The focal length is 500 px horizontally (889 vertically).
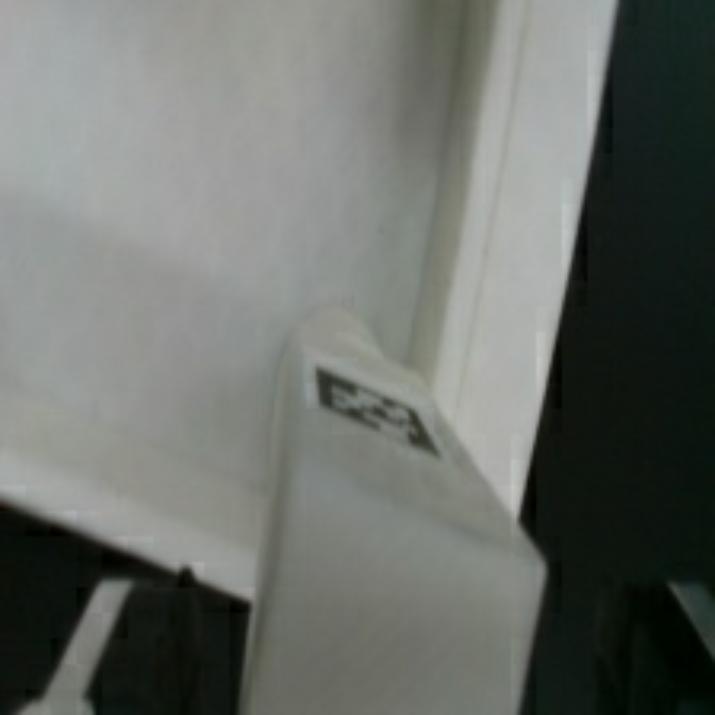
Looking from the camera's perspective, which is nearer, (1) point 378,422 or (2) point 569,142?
(1) point 378,422

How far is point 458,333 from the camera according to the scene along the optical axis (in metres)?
0.120

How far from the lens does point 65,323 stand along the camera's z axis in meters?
0.133

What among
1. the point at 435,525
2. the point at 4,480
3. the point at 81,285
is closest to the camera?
the point at 435,525

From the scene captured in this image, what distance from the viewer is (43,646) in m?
0.143

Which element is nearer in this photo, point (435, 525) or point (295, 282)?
point (435, 525)

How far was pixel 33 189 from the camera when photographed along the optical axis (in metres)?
0.129

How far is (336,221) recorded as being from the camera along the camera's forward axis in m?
0.140

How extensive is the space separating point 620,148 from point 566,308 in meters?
0.031

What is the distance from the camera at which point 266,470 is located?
5.65 inches

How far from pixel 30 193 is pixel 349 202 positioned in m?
0.082

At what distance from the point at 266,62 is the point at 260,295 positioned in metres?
0.035

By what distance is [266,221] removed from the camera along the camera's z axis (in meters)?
0.138

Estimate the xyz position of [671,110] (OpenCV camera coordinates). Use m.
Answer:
(0.093, -0.041, 0.151)

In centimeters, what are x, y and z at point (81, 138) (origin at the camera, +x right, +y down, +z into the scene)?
(-7.2, -3.1, 13.0)

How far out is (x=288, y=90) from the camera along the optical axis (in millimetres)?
135

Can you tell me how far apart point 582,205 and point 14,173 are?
0.155 metres

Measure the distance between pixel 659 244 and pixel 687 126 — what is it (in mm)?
21

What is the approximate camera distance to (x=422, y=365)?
5.16 inches

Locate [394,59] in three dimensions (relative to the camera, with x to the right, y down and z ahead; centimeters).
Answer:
(0.9, -4.5, 13.8)

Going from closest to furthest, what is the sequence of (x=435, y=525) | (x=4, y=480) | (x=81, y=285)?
(x=435, y=525)
(x=4, y=480)
(x=81, y=285)

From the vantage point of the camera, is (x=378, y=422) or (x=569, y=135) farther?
(x=569, y=135)

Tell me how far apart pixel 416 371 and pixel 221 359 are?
0.054 meters
